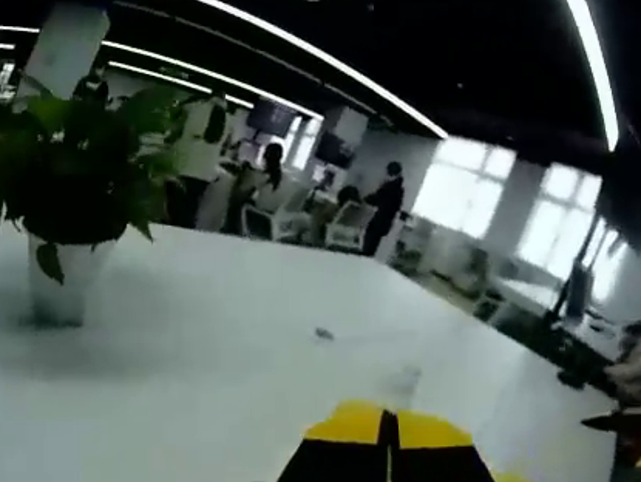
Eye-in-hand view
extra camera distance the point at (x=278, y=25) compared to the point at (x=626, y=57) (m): 1.97
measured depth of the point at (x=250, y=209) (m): 2.65
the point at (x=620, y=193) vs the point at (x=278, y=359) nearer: point at (x=278, y=359)
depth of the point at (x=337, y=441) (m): 0.08
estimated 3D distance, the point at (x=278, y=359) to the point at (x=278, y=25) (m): 3.92
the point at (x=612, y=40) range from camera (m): 1.26
